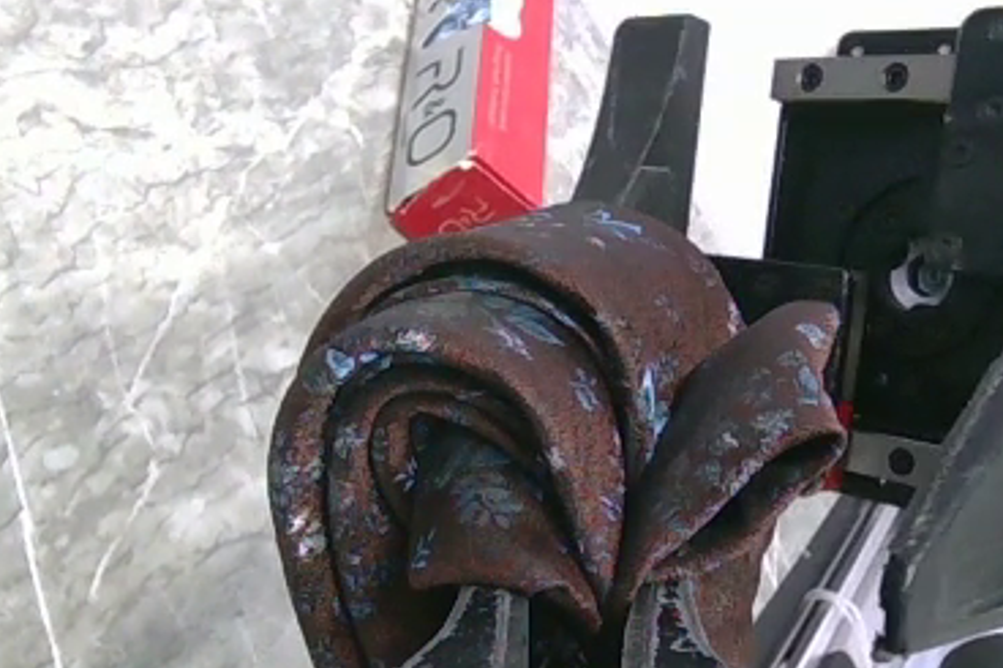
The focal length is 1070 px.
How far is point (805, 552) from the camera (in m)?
0.600
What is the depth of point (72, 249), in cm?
31.1
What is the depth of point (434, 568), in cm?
12.1
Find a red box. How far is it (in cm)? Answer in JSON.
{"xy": [472, 110], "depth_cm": 41.3}
